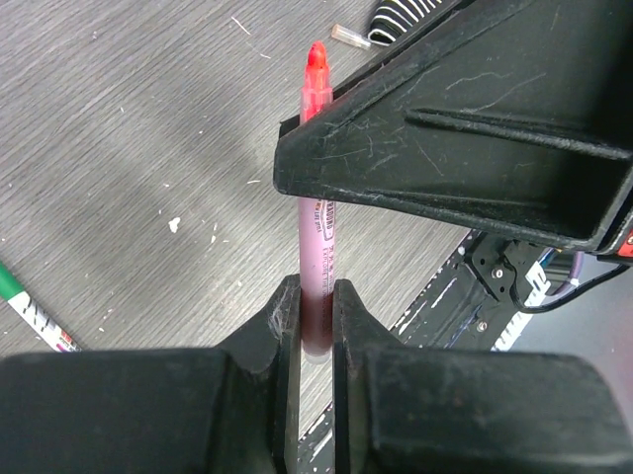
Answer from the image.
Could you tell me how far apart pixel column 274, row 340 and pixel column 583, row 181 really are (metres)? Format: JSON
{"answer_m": 0.082}

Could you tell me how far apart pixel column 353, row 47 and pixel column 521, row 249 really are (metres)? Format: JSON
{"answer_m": 0.258}

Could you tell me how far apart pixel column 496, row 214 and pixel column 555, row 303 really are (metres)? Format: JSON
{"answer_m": 0.326}

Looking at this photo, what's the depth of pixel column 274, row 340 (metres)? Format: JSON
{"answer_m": 0.086}

